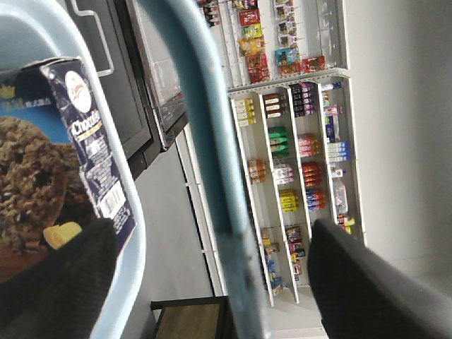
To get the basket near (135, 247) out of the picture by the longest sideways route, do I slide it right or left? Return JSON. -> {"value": "right"}
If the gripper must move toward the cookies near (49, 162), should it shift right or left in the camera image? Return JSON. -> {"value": "left"}
